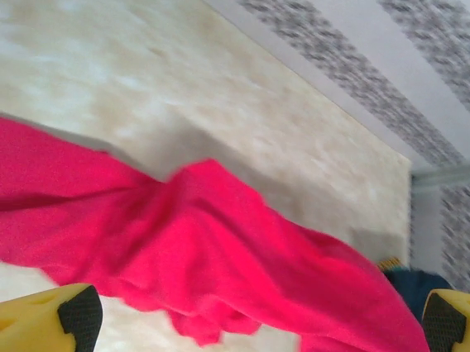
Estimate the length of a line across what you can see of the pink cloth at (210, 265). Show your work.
Actual span ~ 16.8 cm
Edge pixels: (182, 334), (245, 185)
Span in the image = sqrt((245 - 182)**2 + (334 - 185)**2) = 162 px
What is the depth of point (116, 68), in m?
0.35
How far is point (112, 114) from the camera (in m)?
0.34
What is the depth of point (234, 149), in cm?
42.9
